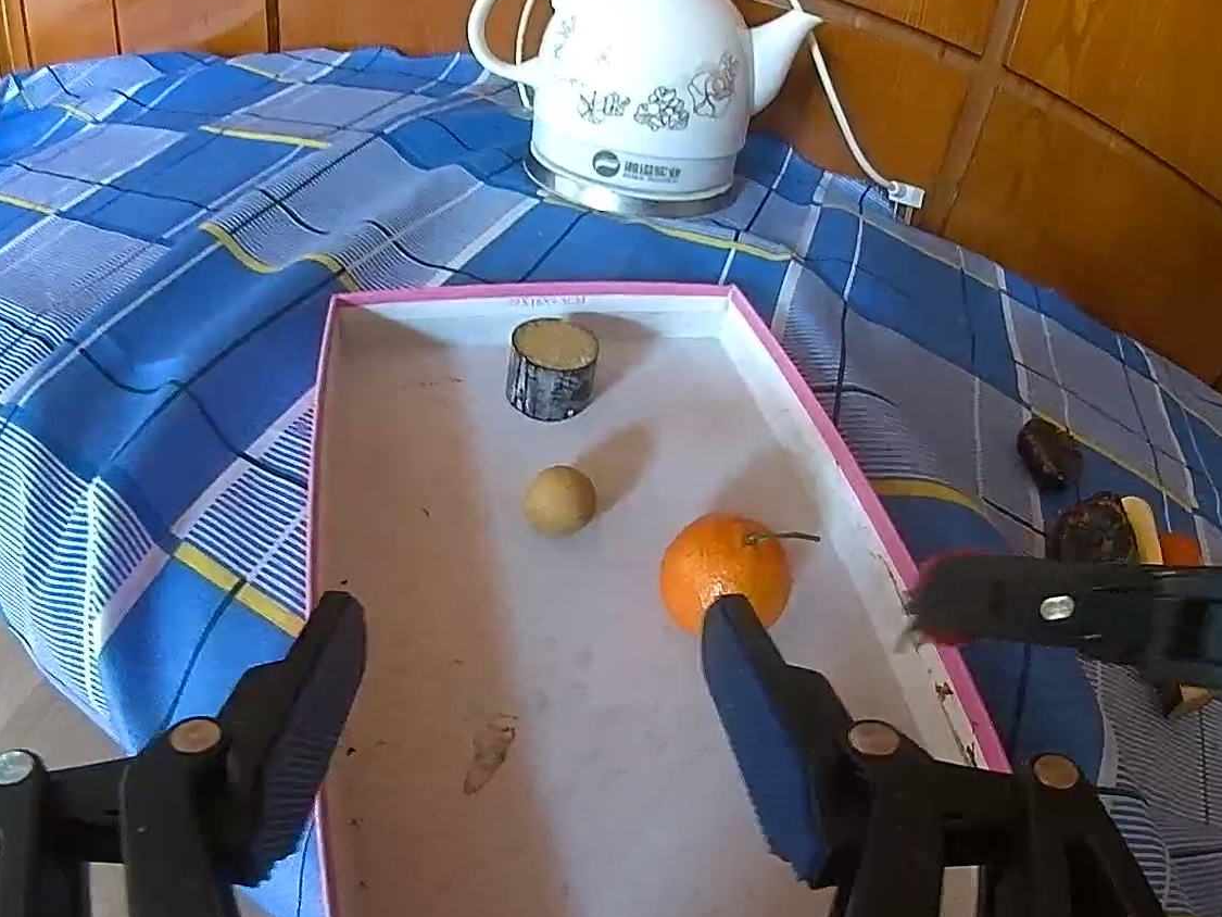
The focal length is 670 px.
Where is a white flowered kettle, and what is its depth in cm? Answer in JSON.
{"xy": [647, 74], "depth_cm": 35.6}
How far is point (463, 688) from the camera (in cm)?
18.7
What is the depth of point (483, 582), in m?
0.21
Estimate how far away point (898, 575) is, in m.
0.20
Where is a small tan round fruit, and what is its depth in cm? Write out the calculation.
Position in the image: (557, 501)
Edge pixels: (524, 500), (595, 500)
Span in the image = 595 - 524 = 71 px
Real span ≈ 2.4 cm
Depth = focal length × real span / span in the image = 670 × 2.4 / 71 = 22.6 cm
